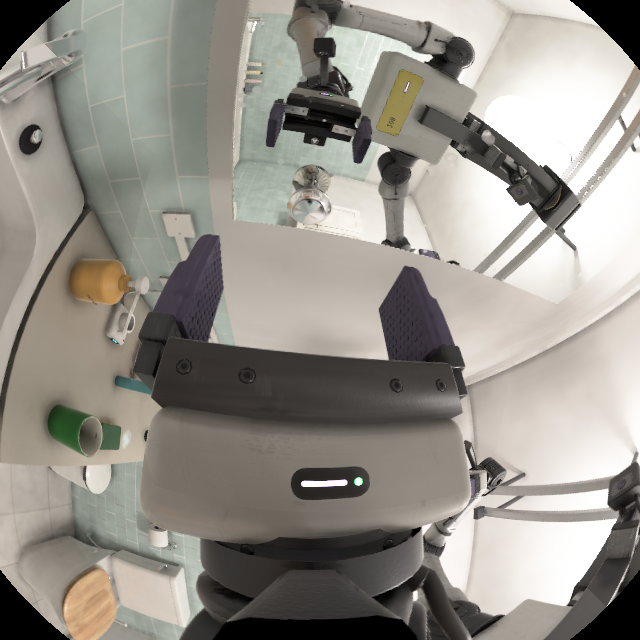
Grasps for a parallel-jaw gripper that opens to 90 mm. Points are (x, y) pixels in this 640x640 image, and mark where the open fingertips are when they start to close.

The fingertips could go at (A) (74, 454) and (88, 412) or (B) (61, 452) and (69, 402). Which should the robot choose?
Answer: A

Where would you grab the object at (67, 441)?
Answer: [[75, 454], [85, 409]]

